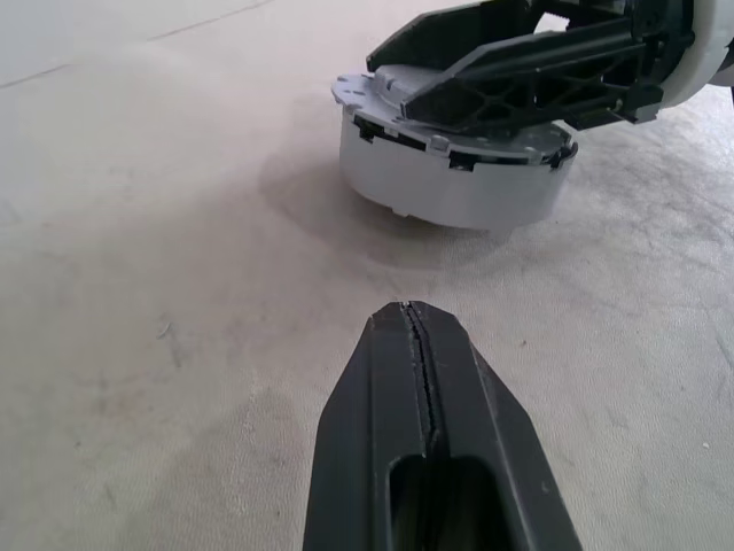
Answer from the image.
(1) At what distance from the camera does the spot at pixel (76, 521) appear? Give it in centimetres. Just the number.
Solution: 10
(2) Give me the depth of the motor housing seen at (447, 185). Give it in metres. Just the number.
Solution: 0.14
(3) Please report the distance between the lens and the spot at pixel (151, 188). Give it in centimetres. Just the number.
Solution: 17
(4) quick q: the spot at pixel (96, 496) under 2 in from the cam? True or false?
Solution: false
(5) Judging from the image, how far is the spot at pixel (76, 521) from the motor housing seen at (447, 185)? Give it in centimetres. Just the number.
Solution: 13
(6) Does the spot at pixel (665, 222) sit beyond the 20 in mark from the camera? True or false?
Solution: false
